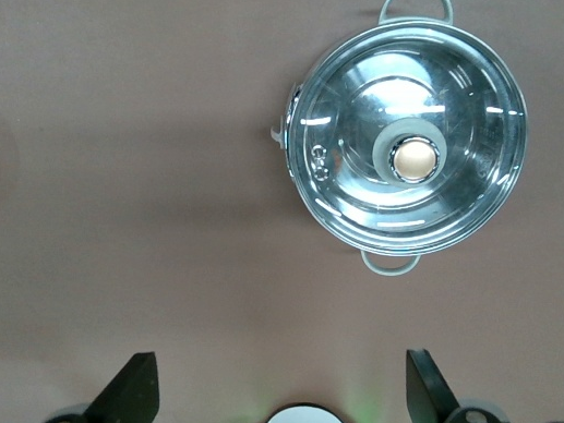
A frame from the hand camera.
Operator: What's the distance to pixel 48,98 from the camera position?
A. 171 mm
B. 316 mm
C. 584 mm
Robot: C
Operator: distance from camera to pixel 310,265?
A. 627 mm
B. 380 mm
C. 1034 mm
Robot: A
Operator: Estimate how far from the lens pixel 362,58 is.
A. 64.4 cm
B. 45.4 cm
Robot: B
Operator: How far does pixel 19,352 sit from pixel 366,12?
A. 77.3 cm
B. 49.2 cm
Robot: A
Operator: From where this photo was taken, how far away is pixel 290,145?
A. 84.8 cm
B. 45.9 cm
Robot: B
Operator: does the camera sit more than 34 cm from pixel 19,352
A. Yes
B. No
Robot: A
